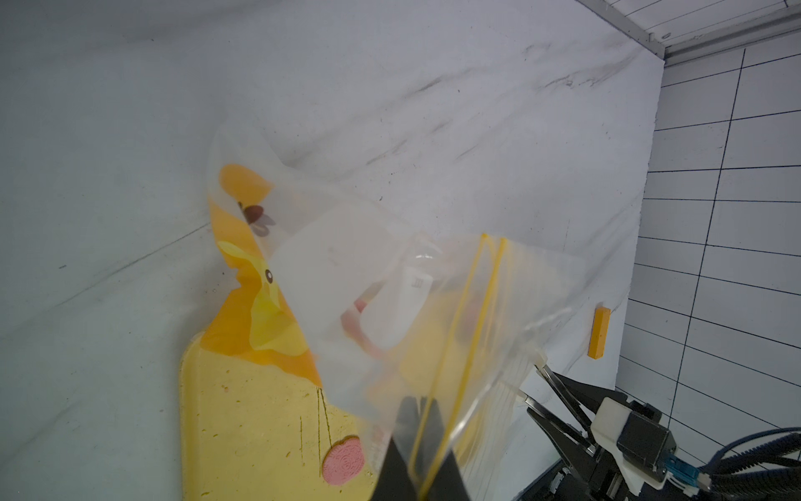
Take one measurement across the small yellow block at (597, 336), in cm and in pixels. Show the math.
True span ≈ 9.5 cm
Endpoints: (594, 358), (603, 307)
Span in the image = √((603 − 594)² + (358 − 307)²) = 52 px
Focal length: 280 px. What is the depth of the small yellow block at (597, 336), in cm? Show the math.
Depth = focal length × true span ÷ span in the image = 280 × 9.5 ÷ 52 = 51.2 cm
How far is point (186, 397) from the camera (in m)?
0.194
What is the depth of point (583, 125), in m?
0.415
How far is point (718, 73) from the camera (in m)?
0.514
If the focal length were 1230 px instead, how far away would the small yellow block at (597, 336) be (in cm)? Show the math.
Depth = focal length × true span ÷ span in the image = 1230 × 9.5 ÷ 52 = 224.7 cm
